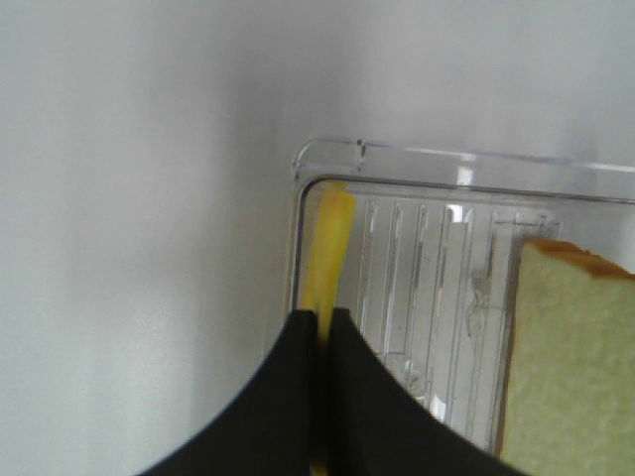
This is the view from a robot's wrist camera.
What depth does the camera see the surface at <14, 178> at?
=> 17.3 cm.
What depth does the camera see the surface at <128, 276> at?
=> 18.4 cm.
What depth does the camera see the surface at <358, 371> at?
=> 8.7 cm.
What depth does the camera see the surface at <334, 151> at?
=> 19.5 cm.
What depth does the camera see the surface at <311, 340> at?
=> 10.0 cm.
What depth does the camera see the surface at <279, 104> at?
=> 18.8 cm.
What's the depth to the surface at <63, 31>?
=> 17.1 cm.
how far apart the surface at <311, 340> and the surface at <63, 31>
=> 14.3 cm.
